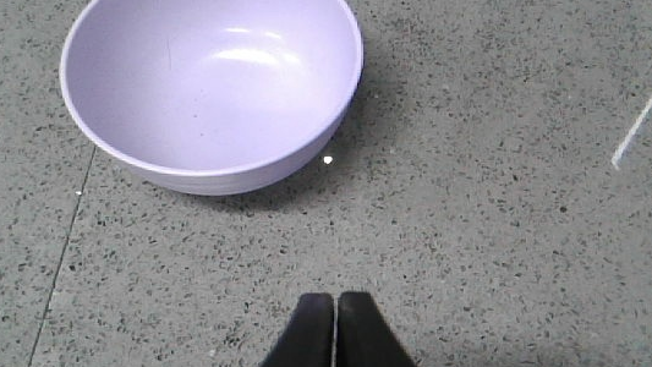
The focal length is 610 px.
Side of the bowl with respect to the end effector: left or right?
left
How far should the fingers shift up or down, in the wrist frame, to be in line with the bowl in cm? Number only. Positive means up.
1.3
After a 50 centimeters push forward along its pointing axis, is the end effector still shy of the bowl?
No
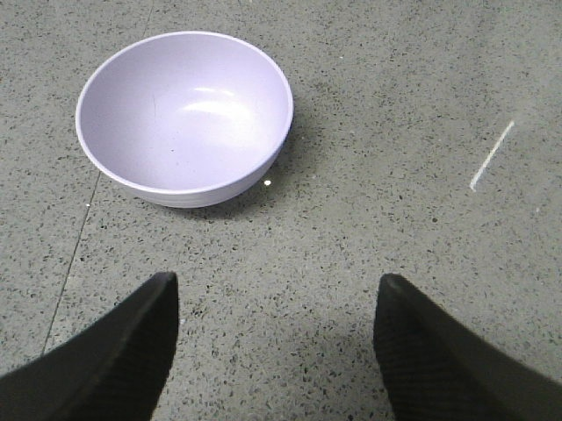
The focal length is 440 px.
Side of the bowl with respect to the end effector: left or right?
left
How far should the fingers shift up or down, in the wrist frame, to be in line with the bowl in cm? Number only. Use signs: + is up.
1.0
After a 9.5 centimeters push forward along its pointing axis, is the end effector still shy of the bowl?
Yes
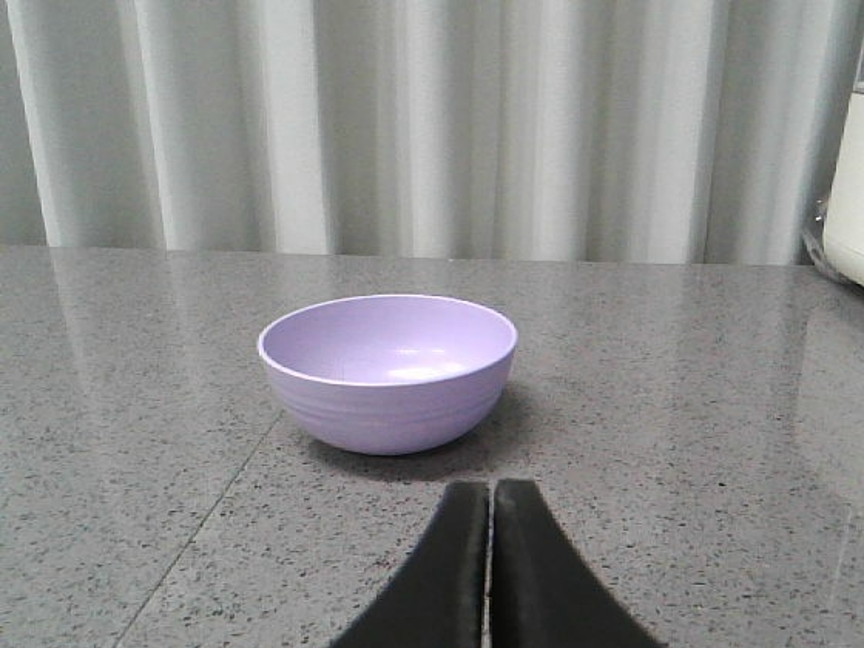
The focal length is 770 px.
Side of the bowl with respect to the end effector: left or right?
left
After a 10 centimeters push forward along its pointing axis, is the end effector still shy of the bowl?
Yes
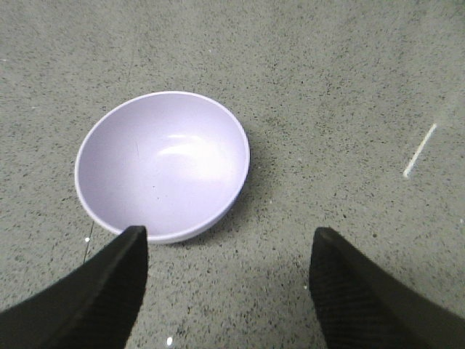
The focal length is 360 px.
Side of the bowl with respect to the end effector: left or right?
left
